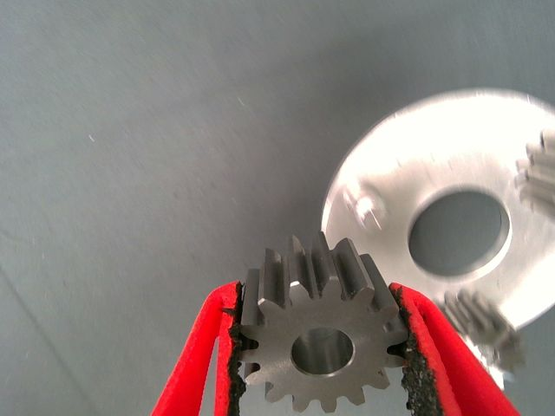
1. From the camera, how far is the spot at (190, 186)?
17 centimetres
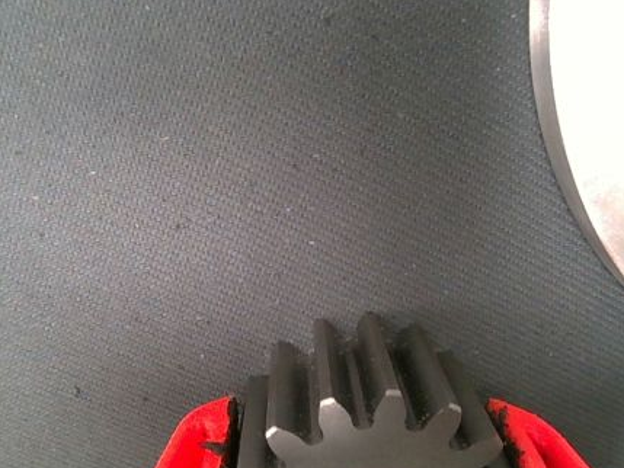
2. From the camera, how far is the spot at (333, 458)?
7 centimetres
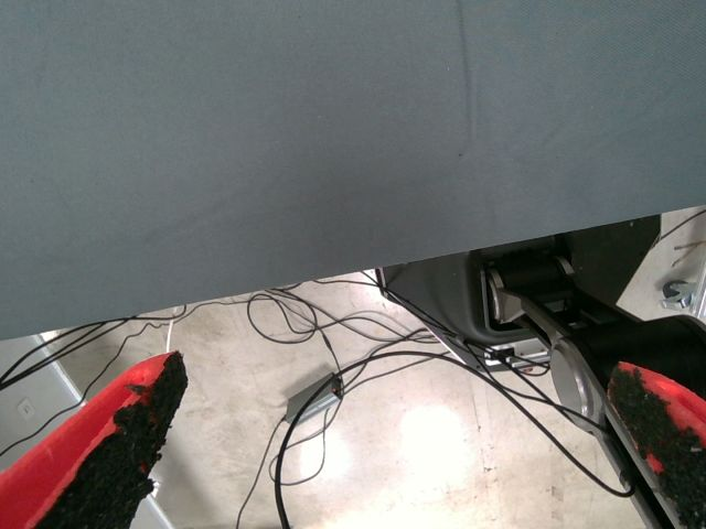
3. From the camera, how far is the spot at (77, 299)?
31 centimetres
